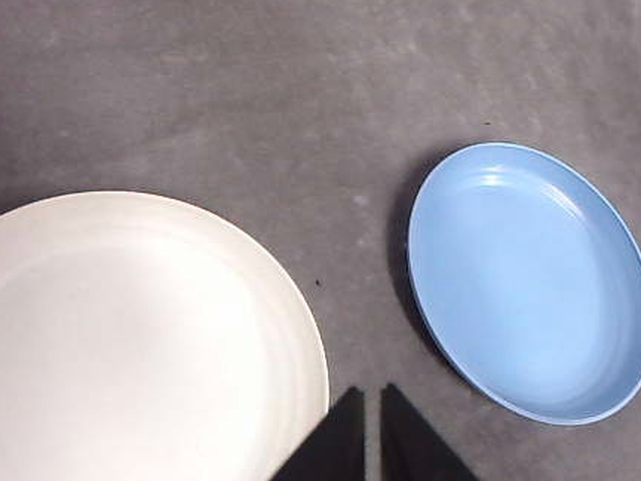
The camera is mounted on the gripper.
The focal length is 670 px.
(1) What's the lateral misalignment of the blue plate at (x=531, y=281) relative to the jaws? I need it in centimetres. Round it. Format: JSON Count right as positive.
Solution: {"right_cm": 11}
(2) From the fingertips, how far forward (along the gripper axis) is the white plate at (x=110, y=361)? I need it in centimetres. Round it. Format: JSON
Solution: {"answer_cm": 20}
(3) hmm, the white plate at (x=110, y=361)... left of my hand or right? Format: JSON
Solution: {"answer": "left"}
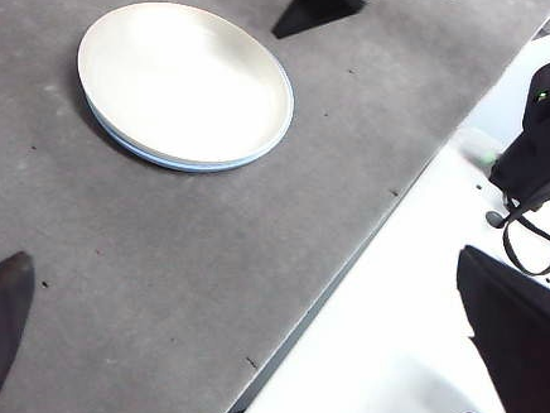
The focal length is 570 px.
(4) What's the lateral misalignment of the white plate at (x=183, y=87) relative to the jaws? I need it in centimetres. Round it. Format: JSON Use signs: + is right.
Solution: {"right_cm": -6}
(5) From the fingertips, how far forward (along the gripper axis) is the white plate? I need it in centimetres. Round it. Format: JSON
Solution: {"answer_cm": 42}
